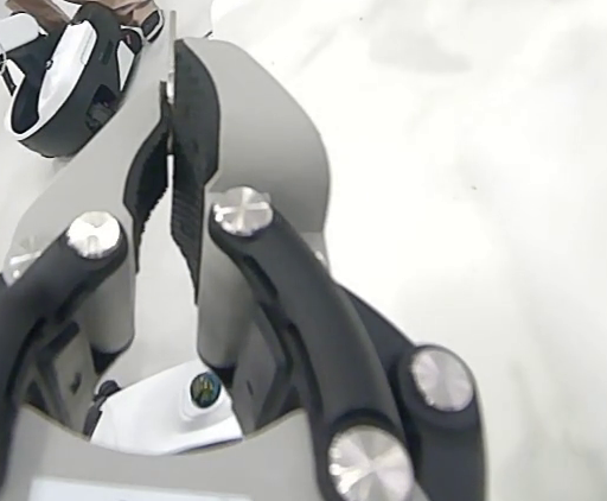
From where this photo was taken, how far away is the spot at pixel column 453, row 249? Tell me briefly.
30.8 cm or so.

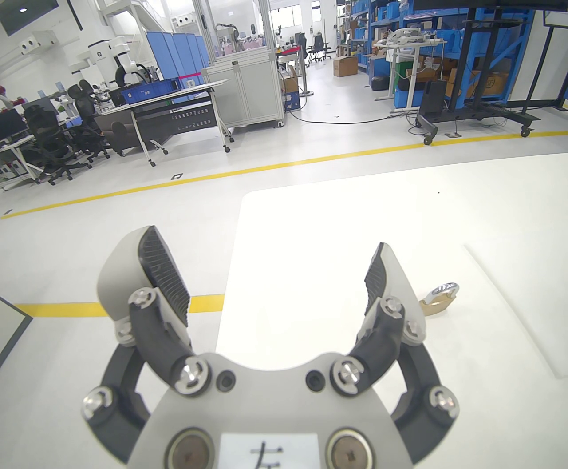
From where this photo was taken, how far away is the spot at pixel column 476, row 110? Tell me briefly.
204.4 cm or so.

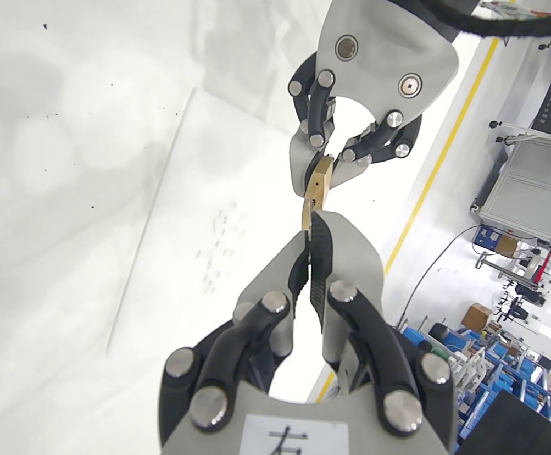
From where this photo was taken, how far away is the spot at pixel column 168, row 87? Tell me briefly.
22.8 cm or so.

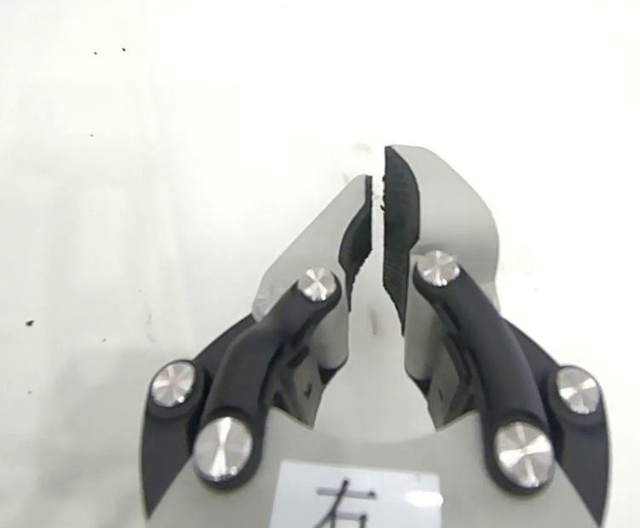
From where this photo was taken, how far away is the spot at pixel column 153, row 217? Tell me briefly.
15.3 cm or so.

